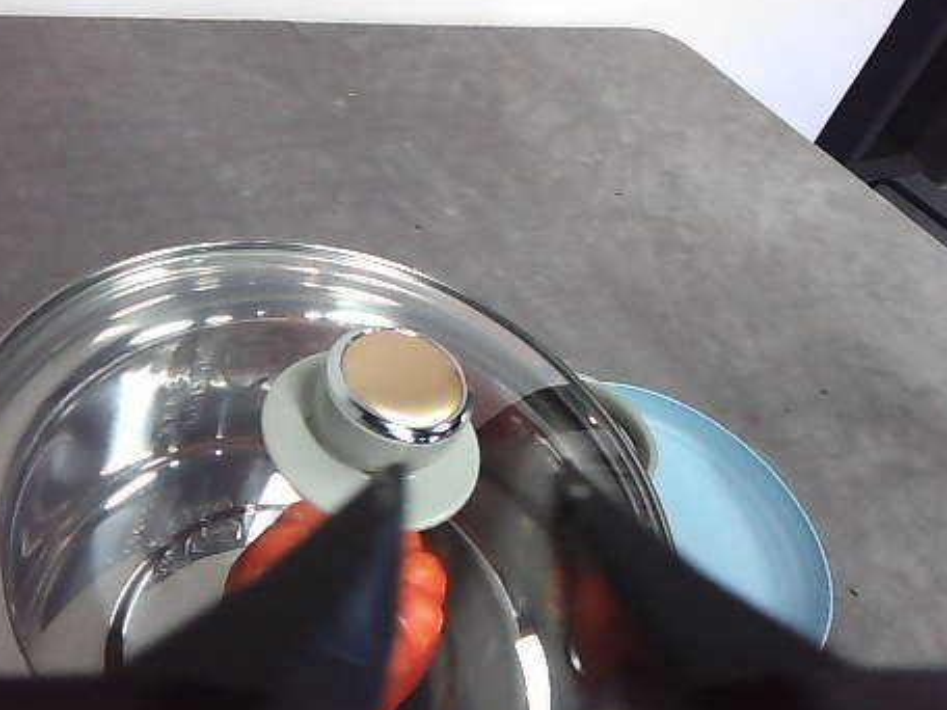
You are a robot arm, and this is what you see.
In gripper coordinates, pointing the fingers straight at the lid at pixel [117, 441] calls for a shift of 133 millimeters to the left and 97 millimeters down.
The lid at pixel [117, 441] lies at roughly 346 millimeters from the camera.
